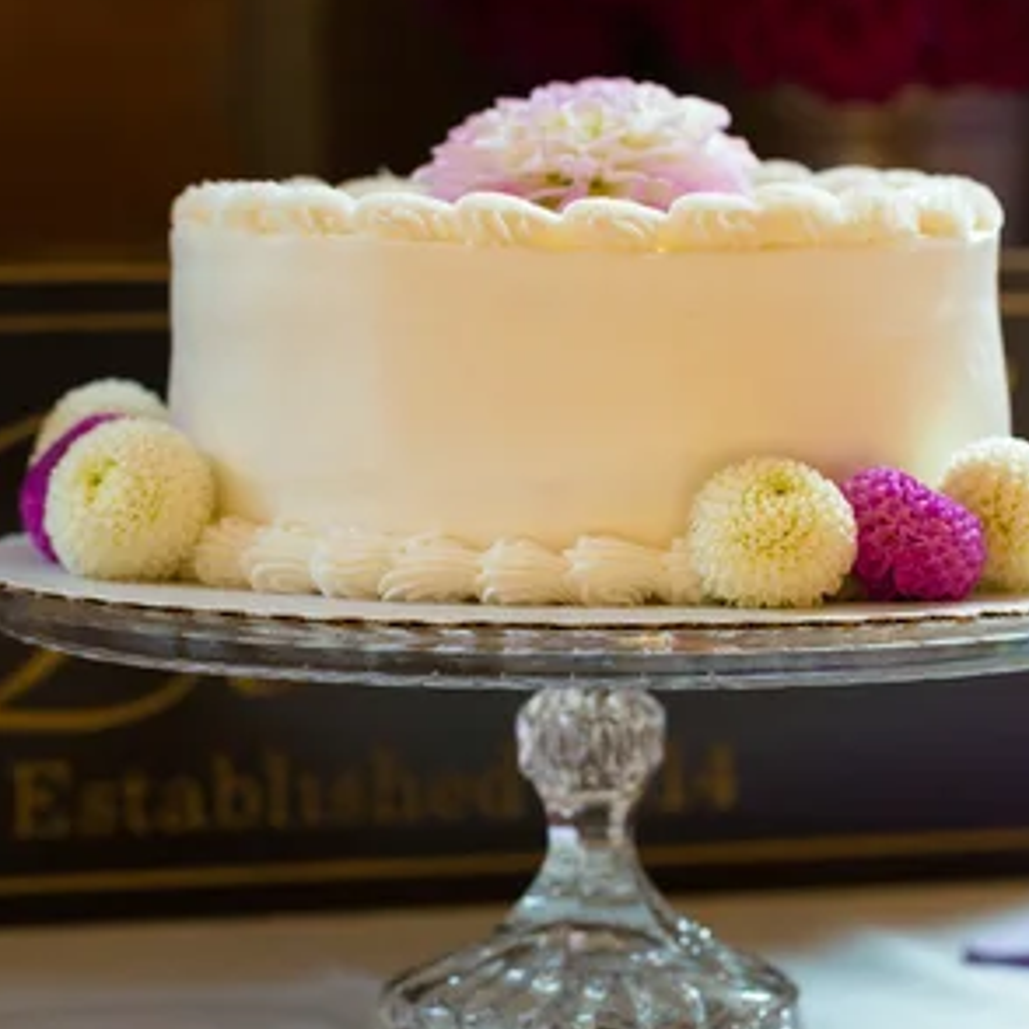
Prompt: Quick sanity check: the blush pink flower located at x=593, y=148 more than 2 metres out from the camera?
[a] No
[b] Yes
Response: [a] No

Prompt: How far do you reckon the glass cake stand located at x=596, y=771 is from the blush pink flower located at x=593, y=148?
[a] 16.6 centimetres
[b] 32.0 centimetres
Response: [a] 16.6 centimetres

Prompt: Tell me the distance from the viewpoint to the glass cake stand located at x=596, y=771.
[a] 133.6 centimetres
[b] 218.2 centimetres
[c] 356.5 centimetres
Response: [a] 133.6 centimetres

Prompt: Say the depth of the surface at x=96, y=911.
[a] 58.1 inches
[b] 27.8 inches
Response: [a] 58.1 inches

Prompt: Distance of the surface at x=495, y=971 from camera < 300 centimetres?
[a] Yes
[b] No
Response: [a] Yes

